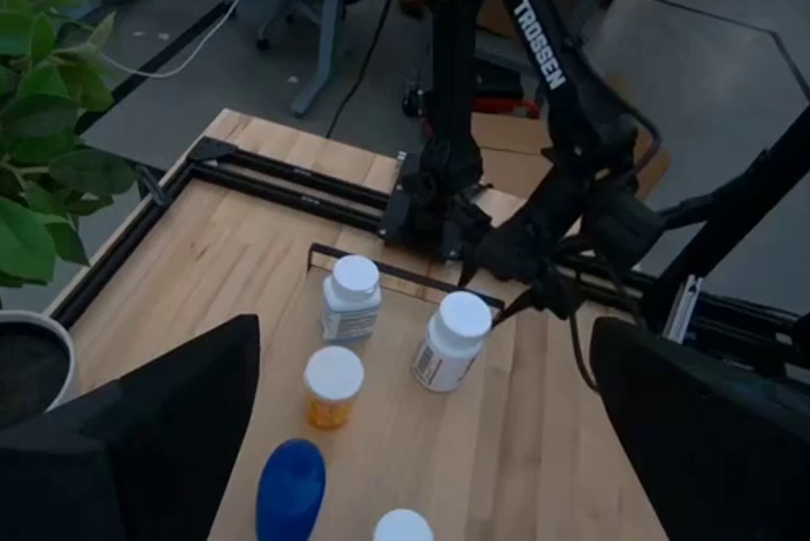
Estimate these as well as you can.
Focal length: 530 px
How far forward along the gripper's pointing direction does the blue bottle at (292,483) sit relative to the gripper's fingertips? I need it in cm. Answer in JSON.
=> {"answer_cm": 15.6}
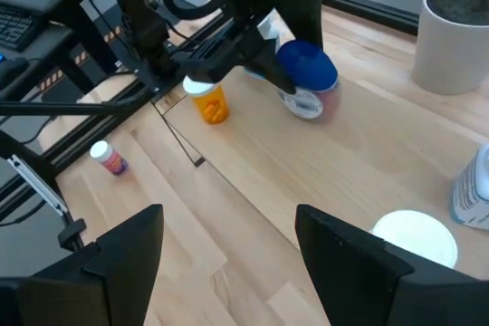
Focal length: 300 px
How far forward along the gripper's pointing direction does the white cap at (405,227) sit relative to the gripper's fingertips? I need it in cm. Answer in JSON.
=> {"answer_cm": 6.1}
